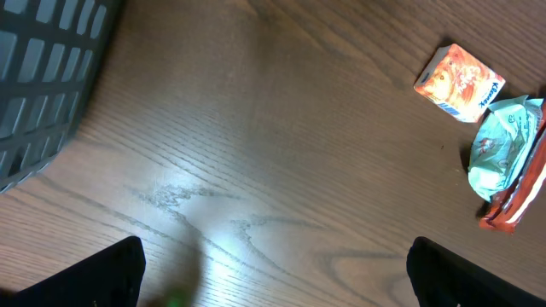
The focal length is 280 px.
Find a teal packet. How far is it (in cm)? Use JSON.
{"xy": [508, 129], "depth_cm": 30.3}
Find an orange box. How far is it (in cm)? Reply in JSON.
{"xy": [459, 83], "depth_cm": 27.9}
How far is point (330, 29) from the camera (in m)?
0.28
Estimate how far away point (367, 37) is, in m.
0.29
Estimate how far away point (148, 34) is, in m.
0.26
